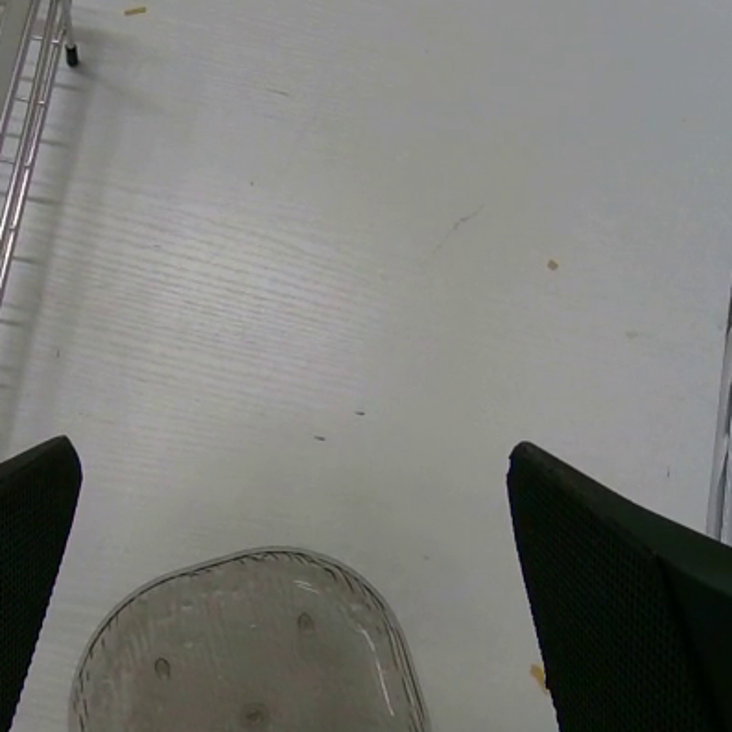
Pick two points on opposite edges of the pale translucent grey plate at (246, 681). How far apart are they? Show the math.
Actual size ~ 14.7 cm
Opposite edges: (76, 679), (415, 679)
Size in pixels = 415 - 76 = 339 px
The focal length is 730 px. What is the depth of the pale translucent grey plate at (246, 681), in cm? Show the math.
Distance = focal length * actual size / size in pixels = 730 * 14.7 / 339 = 31.7 cm
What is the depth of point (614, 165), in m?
0.370
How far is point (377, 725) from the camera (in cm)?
32.0
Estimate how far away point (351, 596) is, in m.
0.325
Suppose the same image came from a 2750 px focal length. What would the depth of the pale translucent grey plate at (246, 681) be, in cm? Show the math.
Distance = focal length * actual size / size in pixels = 2750 * 14.7 / 339 = 119.2 cm
